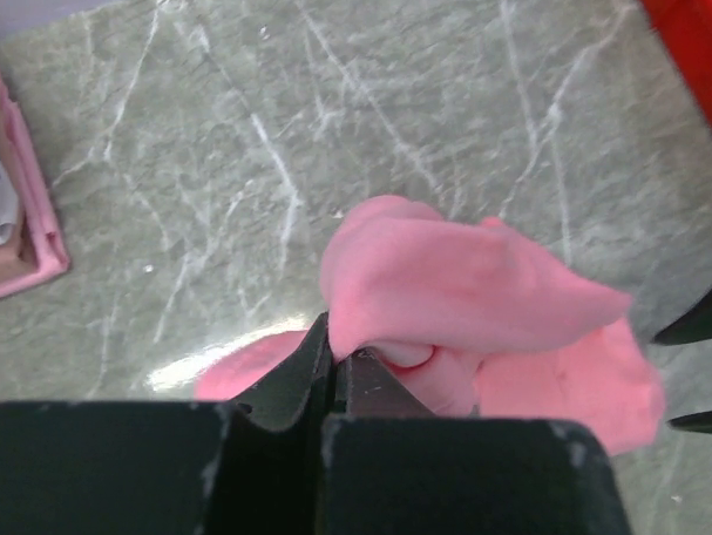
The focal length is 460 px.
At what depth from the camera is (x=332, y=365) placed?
4.12 inches

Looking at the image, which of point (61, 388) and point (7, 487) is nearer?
point (7, 487)

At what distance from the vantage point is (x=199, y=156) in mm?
431

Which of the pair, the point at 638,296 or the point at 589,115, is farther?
the point at 589,115

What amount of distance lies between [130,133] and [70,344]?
20.1 cm

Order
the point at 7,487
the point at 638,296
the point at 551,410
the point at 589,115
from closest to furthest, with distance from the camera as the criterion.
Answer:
1. the point at 7,487
2. the point at 551,410
3. the point at 638,296
4. the point at 589,115

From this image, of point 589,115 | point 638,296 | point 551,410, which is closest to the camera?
point 551,410

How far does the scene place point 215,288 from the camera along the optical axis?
1.346ft

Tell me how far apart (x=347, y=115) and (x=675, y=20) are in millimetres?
320

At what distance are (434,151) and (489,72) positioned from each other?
3.98 inches

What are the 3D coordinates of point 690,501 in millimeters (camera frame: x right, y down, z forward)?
(285, 199, 382)

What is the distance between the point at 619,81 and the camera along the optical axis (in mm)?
447

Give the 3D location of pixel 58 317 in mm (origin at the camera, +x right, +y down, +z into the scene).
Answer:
(-264, 44, 405)

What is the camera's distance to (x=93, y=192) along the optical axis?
1.391 ft

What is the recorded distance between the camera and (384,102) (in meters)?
0.441

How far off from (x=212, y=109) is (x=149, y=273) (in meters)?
0.166

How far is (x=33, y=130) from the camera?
1.422 feet

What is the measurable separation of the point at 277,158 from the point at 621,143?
1.079 ft

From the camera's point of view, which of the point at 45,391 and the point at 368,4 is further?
the point at 368,4

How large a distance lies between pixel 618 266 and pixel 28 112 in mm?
572

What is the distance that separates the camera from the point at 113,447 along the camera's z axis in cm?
3.2

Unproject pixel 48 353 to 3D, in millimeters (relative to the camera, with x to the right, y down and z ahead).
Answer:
(-269, 75, 399)

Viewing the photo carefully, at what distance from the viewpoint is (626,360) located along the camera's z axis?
0.366 metres
